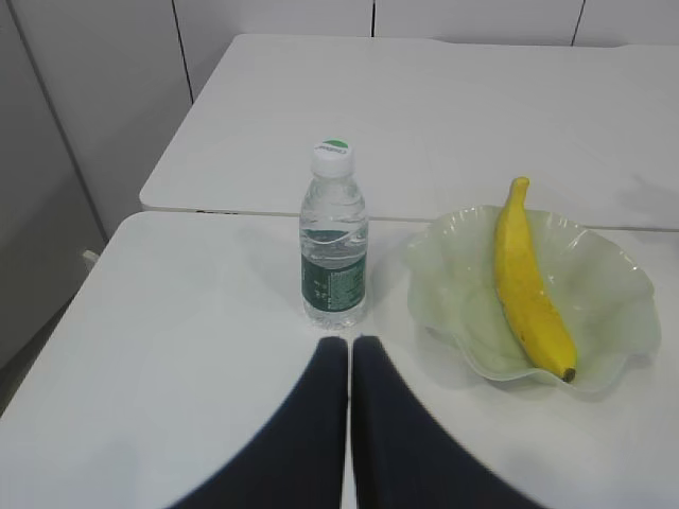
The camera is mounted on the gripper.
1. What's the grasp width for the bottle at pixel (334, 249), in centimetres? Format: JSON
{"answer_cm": 5.5}
